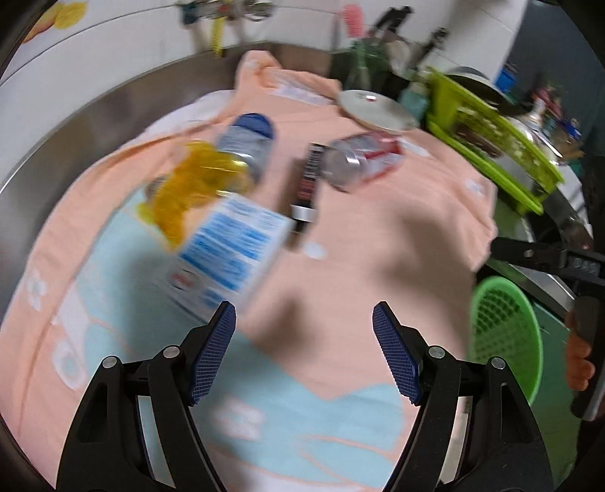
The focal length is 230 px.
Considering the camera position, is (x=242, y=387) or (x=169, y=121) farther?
(x=169, y=121)

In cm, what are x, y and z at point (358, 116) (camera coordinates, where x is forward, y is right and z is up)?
(40.7, 10.8, 25.5)

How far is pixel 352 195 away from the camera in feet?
0.931

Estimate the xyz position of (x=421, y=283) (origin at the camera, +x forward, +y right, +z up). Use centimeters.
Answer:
(23.0, 12.7, -4.3)

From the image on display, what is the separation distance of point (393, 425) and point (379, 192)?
27.3cm

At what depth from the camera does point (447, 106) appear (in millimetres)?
345

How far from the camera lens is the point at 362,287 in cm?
21.5

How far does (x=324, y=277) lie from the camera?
0.215 m

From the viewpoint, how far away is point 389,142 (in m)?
0.269

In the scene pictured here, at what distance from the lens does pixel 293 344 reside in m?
0.175

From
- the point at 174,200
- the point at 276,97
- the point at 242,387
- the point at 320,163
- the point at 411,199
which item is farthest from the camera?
the point at 276,97

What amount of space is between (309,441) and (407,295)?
166 mm

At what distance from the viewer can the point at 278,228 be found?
184 millimetres

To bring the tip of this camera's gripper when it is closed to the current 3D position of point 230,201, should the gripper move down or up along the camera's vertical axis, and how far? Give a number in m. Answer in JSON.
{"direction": "up", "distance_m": 0.071}

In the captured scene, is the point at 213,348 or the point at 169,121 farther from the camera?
the point at 169,121

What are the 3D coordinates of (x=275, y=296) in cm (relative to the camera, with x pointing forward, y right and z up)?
(19.6, -2.4, -4.4)

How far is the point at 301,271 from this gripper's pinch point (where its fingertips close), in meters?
0.084

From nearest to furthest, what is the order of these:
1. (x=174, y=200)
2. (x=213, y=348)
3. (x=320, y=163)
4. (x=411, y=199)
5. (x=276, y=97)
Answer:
(x=213, y=348), (x=174, y=200), (x=320, y=163), (x=411, y=199), (x=276, y=97)

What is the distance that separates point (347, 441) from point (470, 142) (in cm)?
52.3

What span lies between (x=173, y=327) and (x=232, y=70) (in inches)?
18.40

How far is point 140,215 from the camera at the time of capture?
0.212 meters

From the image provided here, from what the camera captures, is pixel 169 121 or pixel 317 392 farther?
pixel 169 121

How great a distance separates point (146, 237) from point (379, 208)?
0.271m

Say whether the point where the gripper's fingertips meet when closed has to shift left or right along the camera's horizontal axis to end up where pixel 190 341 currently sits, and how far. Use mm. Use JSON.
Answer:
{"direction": "left", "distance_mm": 45}

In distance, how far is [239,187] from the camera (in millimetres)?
206

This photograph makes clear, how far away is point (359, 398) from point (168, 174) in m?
0.242

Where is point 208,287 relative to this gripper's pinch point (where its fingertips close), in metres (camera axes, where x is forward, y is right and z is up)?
(0.017, -0.065, 0.006)
